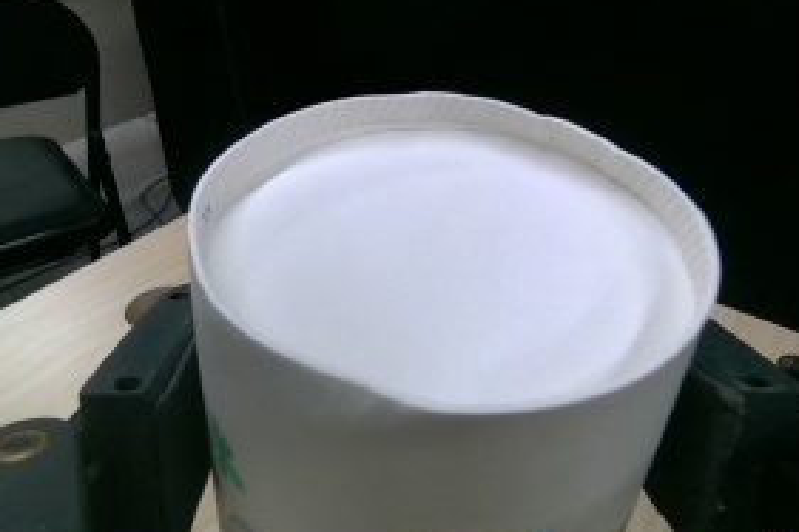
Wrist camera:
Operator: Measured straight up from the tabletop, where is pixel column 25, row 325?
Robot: Roughly 0.0 centimetres
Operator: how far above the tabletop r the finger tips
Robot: Roughly 20.0 centimetres
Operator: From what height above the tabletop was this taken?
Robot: Roughly 27.3 centimetres
